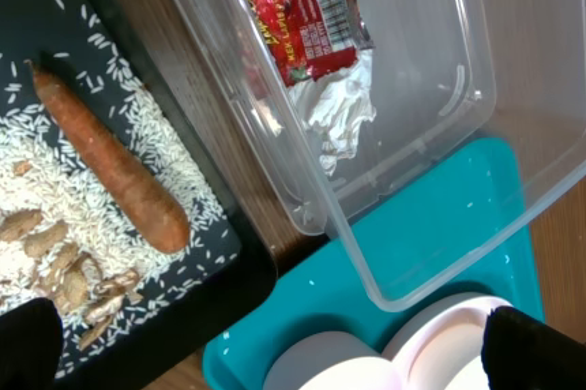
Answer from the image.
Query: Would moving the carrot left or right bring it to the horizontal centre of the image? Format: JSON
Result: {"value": "right"}
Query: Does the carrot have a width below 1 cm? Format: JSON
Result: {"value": false}
